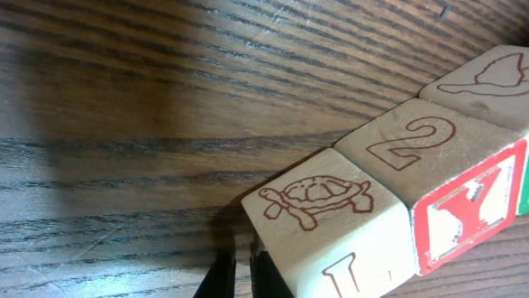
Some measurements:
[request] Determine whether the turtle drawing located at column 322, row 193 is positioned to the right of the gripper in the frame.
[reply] yes
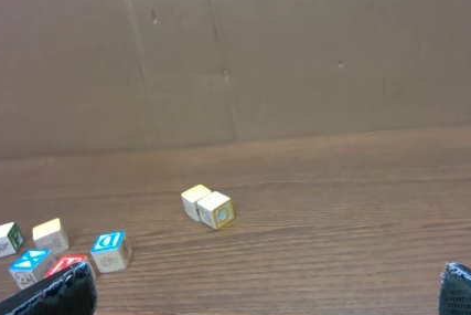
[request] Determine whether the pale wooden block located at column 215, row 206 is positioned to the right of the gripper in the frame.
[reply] no
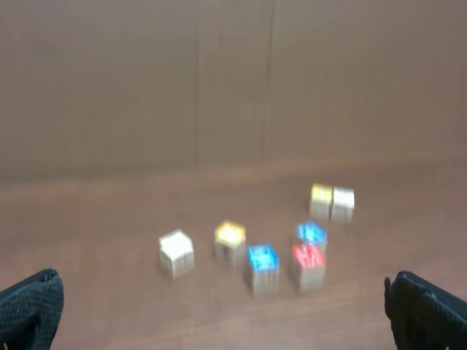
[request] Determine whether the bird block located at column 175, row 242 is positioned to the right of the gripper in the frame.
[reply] no
